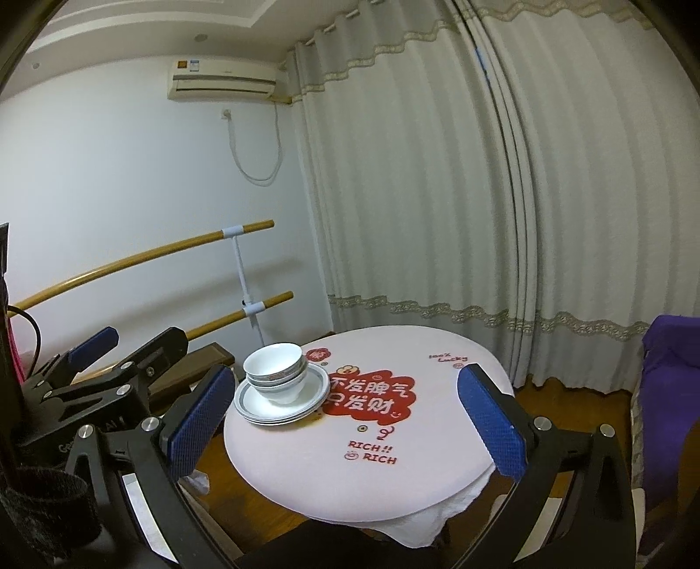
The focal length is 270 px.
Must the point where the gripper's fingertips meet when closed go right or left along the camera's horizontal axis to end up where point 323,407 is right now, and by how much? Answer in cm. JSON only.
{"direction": "left", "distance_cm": 4.0}

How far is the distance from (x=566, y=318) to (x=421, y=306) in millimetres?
869

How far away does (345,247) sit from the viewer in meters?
1.881

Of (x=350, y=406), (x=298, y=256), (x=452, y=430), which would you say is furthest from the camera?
(x=298, y=256)

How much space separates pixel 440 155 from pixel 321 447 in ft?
4.209

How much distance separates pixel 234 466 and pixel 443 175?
4.482ft

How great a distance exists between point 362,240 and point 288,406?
4.567 ft

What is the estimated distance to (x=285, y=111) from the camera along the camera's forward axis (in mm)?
1719

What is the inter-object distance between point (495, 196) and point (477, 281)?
1.486ft

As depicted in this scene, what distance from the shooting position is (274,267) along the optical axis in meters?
1.950

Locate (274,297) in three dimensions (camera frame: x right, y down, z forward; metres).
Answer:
(-0.415, 0.056, 1.604)

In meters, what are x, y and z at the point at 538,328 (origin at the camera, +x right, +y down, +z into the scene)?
(0.977, 0.197, 1.081)

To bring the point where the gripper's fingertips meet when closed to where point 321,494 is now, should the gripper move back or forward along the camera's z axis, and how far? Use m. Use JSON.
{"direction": "forward", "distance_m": 0.161}

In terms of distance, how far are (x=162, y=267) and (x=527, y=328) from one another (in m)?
2.029

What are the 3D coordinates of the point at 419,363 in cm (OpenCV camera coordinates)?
(17.2, 17.0, 57.8)

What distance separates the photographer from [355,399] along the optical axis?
499 millimetres

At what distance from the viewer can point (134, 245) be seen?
1.229 meters

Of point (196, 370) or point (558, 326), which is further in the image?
point (196, 370)

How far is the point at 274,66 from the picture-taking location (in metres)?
1.471

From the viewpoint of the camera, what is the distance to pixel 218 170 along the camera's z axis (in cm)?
153.7

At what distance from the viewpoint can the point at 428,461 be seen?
316mm

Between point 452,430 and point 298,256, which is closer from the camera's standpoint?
point 452,430

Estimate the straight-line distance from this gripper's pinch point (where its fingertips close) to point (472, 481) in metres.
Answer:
0.303

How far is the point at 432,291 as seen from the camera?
1497 mm

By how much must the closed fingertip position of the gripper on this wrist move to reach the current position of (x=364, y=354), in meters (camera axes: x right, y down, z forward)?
(0.053, 0.130, 0.538)

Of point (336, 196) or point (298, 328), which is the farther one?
point (298, 328)

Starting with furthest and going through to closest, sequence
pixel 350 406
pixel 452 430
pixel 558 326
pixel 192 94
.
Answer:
pixel 192 94, pixel 558 326, pixel 350 406, pixel 452 430
